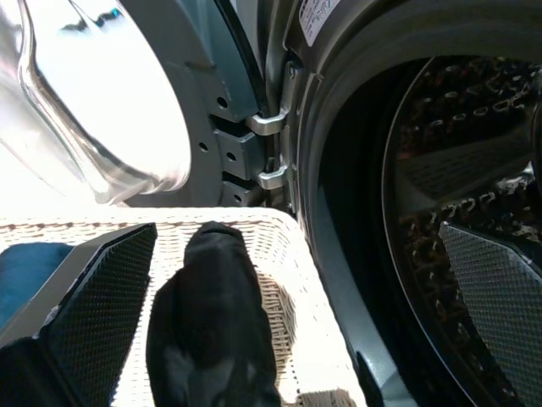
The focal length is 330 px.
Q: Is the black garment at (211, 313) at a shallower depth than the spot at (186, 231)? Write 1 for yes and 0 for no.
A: 1
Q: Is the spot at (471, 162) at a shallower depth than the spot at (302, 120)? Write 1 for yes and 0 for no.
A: 0
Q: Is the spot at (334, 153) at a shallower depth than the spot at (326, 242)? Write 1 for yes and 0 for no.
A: 1
